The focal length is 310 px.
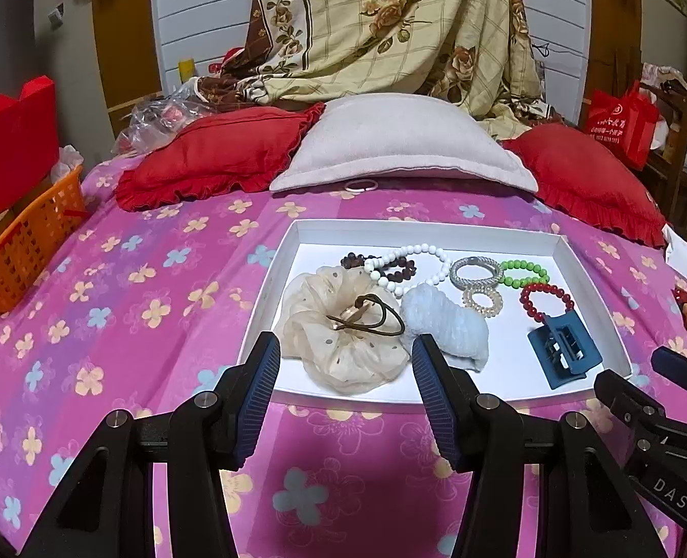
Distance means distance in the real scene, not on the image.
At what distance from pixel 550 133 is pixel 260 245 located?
0.608 m

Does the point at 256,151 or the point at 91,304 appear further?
the point at 256,151

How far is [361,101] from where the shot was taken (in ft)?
1.678

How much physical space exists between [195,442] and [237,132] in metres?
0.547

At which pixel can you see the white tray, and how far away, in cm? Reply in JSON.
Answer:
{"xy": [599, 300], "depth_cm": 24.6}

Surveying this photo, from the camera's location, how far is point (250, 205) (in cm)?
45.3

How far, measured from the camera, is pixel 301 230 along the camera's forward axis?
36.1 cm

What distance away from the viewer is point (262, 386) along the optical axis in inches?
3.76

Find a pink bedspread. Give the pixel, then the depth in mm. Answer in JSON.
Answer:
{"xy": [109, 300], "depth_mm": 309}

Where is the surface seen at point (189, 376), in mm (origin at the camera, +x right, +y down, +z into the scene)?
(-135, 87, 242)

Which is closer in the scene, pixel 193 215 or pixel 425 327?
pixel 425 327

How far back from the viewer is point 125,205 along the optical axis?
18.89 inches

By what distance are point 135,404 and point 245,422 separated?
0.729ft

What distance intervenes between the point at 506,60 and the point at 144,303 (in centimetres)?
114.1

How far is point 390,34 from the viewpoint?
0.739m

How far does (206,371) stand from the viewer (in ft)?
0.810

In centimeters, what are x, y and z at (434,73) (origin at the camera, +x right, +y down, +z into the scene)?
(29.0, -64.6, 80.9)

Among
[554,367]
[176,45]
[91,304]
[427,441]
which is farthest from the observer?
[176,45]

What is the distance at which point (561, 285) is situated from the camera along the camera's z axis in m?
0.308
